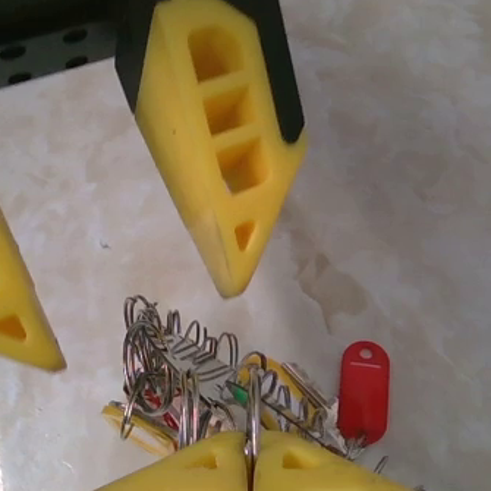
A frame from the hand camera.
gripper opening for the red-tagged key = 2.2 cm
